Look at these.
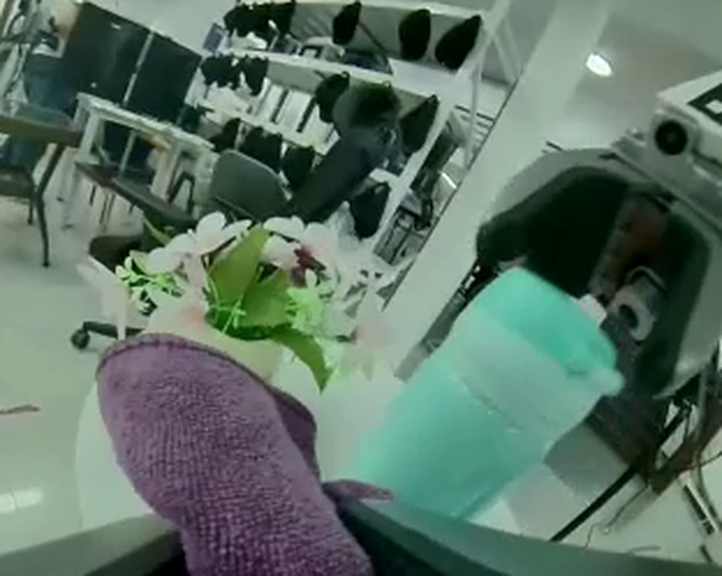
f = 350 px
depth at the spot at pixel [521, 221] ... 6.7 inches.
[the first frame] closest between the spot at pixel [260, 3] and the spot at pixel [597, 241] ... The spot at pixel [597, 241].
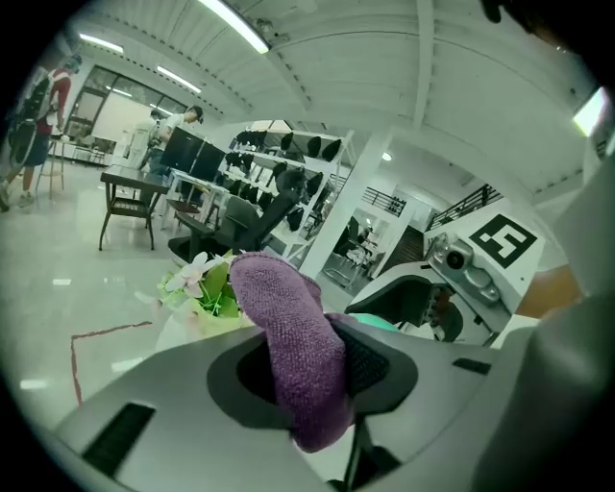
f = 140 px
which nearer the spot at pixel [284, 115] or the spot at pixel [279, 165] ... The spot at pixel [279, 165].
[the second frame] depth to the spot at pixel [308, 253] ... 76.6 inches.
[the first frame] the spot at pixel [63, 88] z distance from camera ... 50.7 inches.
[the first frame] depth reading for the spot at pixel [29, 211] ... 59.5 inches.
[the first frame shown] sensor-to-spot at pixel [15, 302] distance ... 36.7 inches.
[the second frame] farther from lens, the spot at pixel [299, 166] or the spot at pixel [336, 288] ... The spot at pixel [336, 288].
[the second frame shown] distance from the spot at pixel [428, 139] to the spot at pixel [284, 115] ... 103.8 inches.
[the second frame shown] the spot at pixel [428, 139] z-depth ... 52.4 inches.
